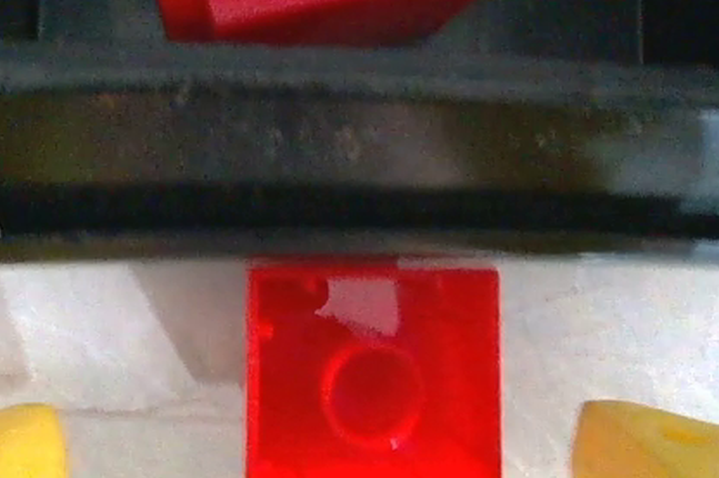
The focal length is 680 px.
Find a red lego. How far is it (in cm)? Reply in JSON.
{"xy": [372, 420], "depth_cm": 8.4}
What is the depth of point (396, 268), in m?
0.087
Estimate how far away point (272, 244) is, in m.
0.074
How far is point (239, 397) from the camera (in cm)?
10.3
